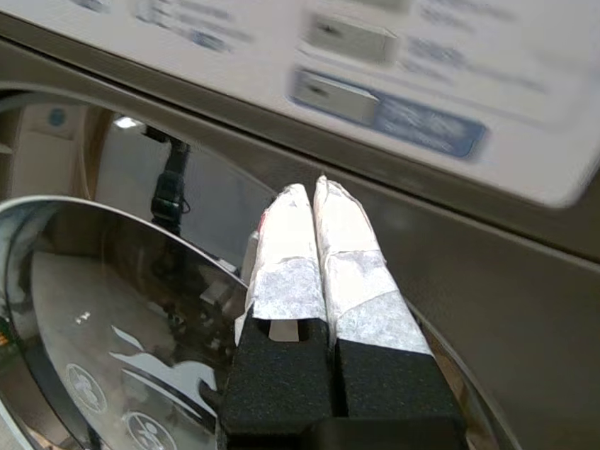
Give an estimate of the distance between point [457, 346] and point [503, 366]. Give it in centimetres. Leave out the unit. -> 1.8
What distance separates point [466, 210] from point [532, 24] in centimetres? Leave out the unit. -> 6.1
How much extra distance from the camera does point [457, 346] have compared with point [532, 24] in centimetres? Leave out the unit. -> 5.5
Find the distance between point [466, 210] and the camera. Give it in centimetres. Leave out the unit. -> 16.1
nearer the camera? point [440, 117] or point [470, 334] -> point [440, 117]
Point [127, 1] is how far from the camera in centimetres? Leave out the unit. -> 17.4
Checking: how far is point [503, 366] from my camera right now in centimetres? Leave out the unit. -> 17.8
